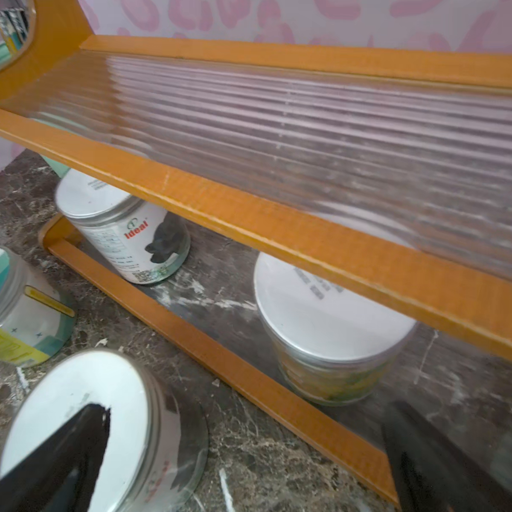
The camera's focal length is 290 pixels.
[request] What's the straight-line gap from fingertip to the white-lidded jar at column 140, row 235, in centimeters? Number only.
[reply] 19.0
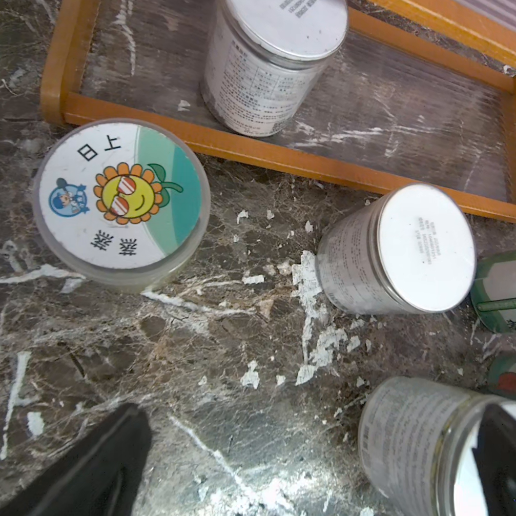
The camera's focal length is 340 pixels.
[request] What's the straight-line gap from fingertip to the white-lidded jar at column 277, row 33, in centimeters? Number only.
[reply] 19.0
